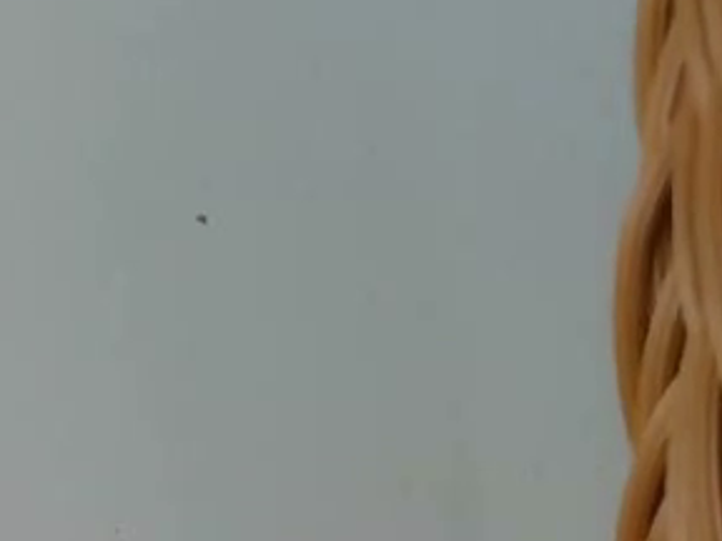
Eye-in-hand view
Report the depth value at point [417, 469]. 26.3cm
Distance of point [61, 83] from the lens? 25.8cm
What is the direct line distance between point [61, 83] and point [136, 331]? 4.3cm
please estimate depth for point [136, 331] 25.4cm
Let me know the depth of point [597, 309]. 27.7cm
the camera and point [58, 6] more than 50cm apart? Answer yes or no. no
